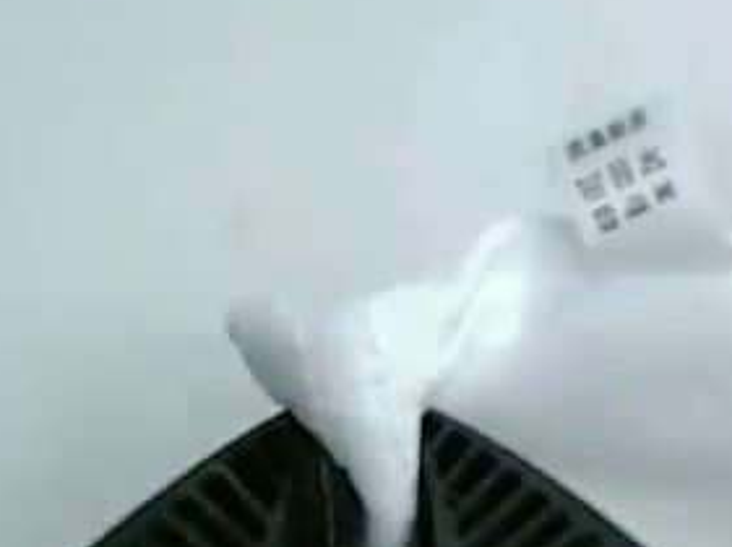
- For this image, determine the depth of the surface at column 212, row 188. (Unit: centimeters) Round it. Just the number.
= 44
- Is the surface at column 50, row 303 or the surface at column 27, row 87 the nearer one?
= surface at column 50, row 303
- From the viewpoint of this shot, is the surface at column 590, row 29 under 30 centimeters away?
= no
- For this image, determine the depth of the surface at column 201, row 399. (Unit: centimeters) Round it. Just the number.
= 39
- is the surface at column 428, row 230 further away than 20 centimeters from cam
= yes
